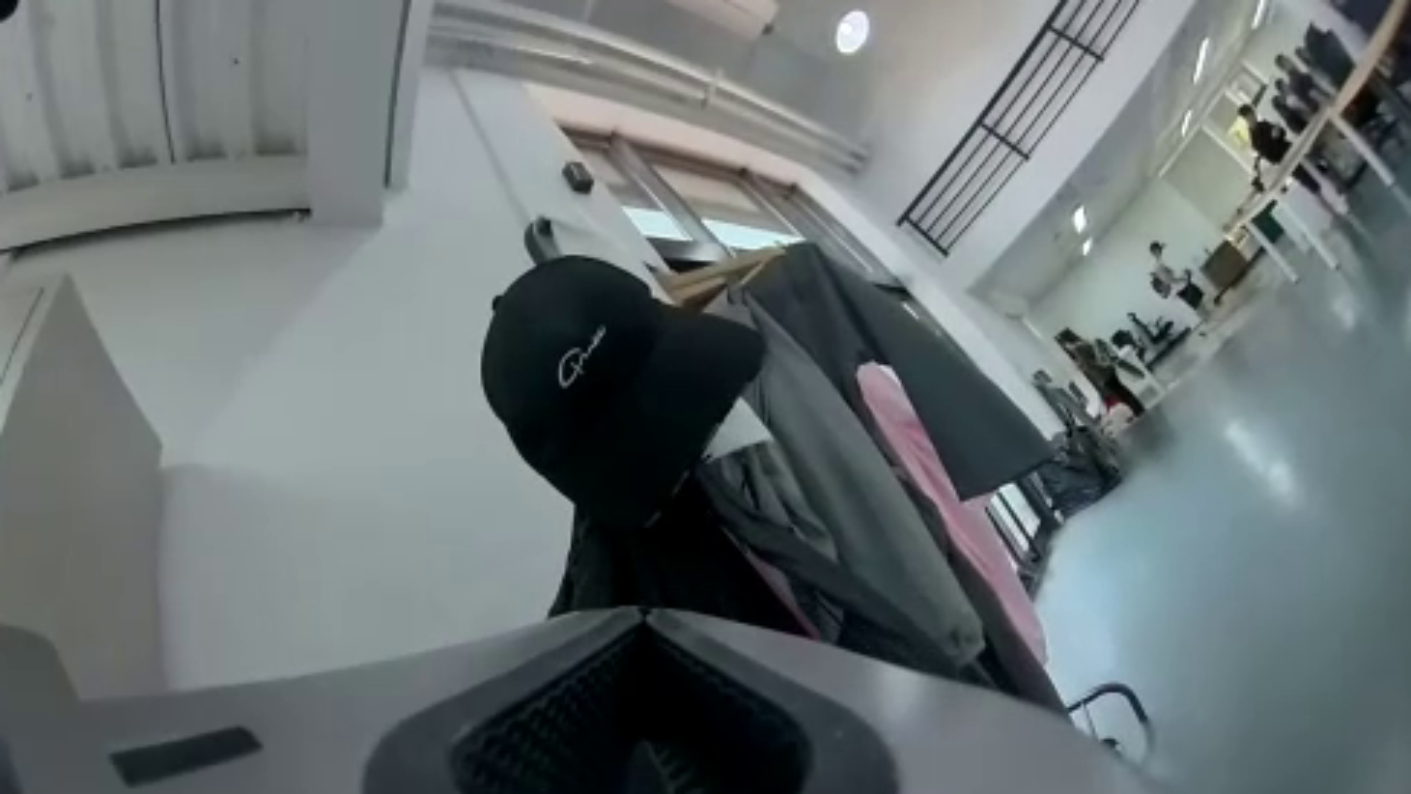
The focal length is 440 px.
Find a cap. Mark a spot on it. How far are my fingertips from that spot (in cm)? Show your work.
Where the fingertips would meet: at (620, 606), depth ~ 10.7 cm
Cap: at (609, 389), depth ~ 29.1 cm
Ahead = object depth - fingertip depth = 29.1 - 10.7 = 18.4 cm
Right of the fingertips ~ -1.8 cm
Down from the fingertips ~ -6.0 cm
Straight-line distance = sqrt(ahead**2 + right**2 + down**2) = sqrt(18.4**2 + (-1.8)**2 + (-6.0)**2) = 19.4 cm
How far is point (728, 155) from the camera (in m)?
4.315
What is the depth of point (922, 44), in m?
4.168
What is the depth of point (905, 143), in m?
4.814
